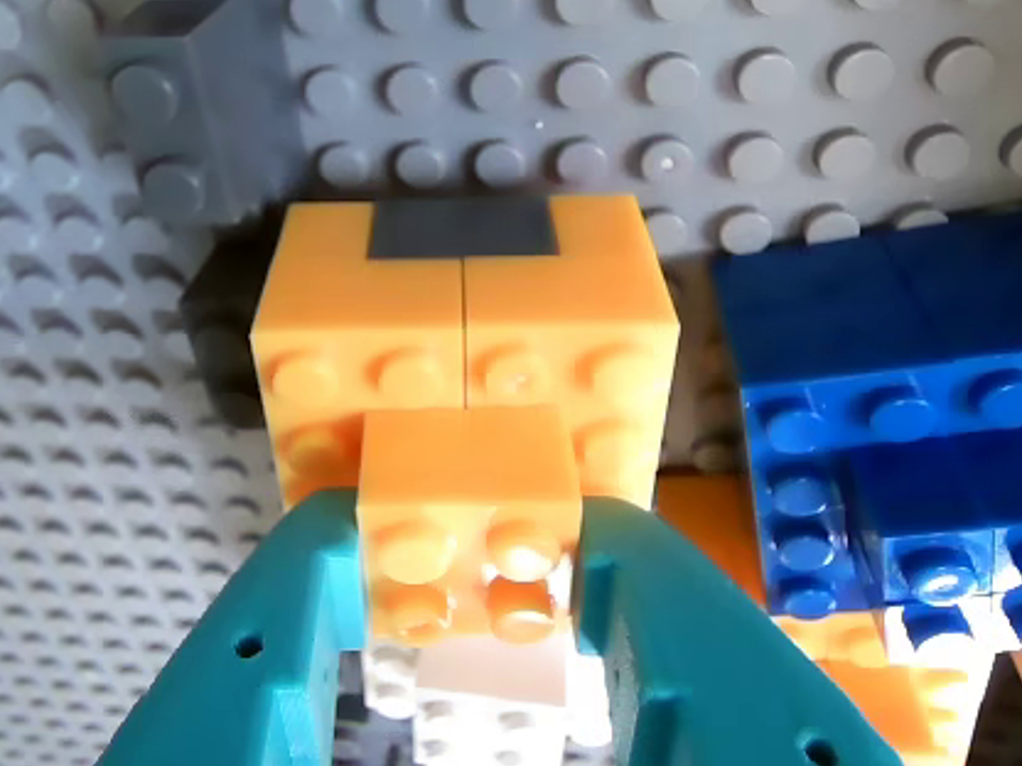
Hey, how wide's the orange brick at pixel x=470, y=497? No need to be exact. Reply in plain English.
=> My estimate is 17 mm.
